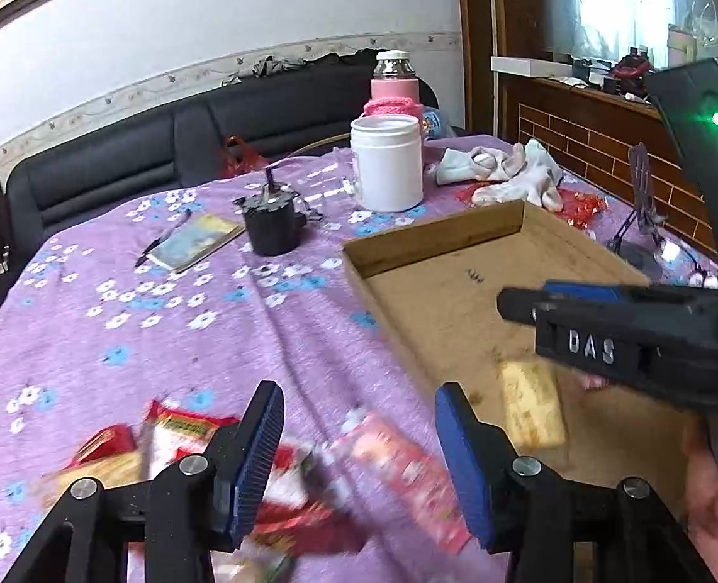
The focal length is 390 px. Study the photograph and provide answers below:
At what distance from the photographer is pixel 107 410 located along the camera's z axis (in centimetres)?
24.8

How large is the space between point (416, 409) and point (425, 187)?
0.355 metres

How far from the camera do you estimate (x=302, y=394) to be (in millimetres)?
254

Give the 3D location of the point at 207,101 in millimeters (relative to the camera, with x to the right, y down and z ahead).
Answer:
(-579, -725, 1266)

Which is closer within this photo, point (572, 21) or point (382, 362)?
point (382, 362)

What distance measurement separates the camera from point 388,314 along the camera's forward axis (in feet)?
1.011

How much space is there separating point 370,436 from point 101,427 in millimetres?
207

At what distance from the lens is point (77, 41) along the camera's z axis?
103.4cm

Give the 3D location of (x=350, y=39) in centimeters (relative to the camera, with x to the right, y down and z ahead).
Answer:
(-3.9, -111.7, 145.0)

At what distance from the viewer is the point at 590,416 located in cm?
20.6

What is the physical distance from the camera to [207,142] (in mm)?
1249

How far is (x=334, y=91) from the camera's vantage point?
1374 mm

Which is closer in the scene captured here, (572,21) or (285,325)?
(285,325)

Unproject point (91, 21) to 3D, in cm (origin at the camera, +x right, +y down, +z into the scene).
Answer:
(-111.6, -112.5, 101.6)

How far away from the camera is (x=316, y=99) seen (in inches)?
53.48

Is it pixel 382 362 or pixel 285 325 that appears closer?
pixel 382 362

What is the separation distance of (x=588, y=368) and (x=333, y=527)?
15.0 centimetres

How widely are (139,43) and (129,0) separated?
0.219 metres

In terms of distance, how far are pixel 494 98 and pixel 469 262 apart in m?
1.354

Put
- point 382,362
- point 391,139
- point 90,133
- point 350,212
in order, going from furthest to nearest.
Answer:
point 90,133 > point 350,212 > point 391,139 > point 382,362

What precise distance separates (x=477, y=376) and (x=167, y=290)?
318 millimetres

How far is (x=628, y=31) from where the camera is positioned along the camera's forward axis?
0.804 m

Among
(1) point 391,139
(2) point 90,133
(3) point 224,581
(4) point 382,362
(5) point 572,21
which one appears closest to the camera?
(3) point 224,581
